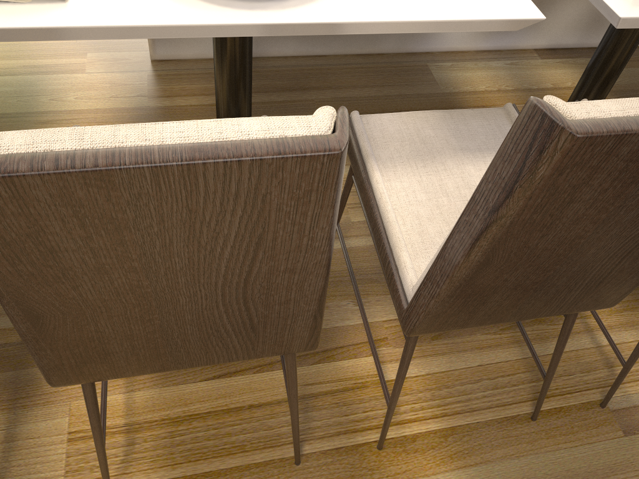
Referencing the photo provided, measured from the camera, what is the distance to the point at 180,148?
464 millimetres

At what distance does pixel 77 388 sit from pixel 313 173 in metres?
0.99

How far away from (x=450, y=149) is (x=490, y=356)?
566mm

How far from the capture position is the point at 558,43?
2.36 meters

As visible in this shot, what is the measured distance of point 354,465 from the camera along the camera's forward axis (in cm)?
118

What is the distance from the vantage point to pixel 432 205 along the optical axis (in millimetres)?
1056

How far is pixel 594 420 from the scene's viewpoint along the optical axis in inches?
51.4

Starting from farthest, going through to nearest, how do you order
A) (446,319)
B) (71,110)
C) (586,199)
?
(71,110), (446,319), (586,199)

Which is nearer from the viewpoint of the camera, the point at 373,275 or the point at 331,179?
the point at 331,179

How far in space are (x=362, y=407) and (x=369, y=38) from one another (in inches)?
56.8

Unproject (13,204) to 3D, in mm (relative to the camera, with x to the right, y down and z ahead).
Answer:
(-254, -10, 459)

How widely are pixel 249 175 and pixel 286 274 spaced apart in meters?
0.20

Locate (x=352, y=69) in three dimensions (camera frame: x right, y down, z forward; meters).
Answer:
(0.13, -0.56, 2.12)

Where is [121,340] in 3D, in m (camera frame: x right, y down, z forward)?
(-0.26, 0.16, 0.72)

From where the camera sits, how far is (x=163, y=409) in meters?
1.22

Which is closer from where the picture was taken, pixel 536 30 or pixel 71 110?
pixel 71 110

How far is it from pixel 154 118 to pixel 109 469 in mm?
1102

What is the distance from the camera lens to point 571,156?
22.1 inches

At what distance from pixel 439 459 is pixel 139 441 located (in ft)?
2.12

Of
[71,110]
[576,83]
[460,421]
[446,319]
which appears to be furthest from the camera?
[576,83]

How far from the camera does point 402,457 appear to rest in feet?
3.95

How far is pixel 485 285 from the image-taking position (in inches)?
31.8

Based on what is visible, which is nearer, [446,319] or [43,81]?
[446,319]
